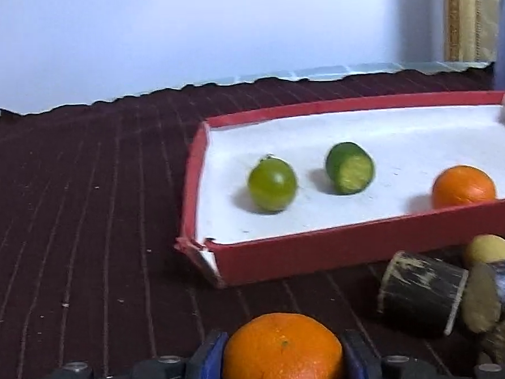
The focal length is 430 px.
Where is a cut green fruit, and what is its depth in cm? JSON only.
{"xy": [349, 168], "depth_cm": 29.0}
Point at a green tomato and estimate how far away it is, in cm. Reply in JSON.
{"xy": [271, 184], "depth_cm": 27.5}
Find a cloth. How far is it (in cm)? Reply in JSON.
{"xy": [32, 229], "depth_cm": 30.6}
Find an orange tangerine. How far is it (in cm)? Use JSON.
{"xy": [282, 369], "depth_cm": 12.2}
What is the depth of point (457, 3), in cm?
69.7
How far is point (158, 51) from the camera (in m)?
0.880
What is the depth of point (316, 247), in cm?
21.7
